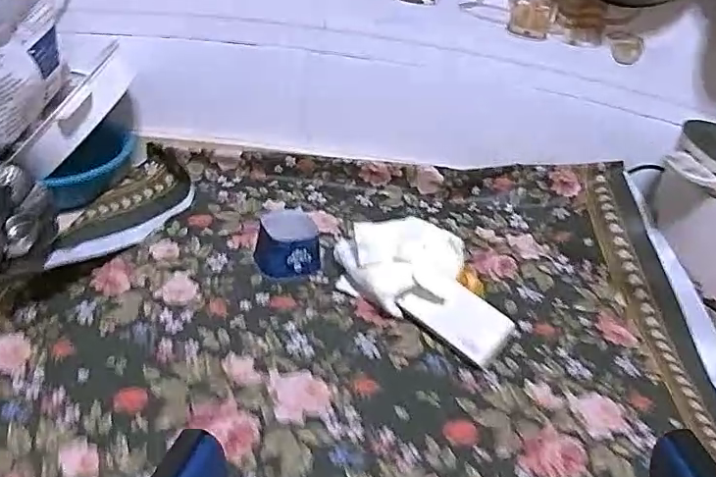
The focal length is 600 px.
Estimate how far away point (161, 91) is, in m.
0.67
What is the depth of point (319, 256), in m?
0.60
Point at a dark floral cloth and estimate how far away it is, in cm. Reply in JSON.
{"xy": [339, 391], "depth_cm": 47.3}
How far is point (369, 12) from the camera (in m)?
0.66
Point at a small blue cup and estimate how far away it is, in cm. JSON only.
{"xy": [286, 243], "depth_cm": 56.3}
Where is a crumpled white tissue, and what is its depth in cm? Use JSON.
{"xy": [403, 253], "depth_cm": 56.0}
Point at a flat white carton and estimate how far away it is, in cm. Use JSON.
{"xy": [463, 320], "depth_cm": 53.6}
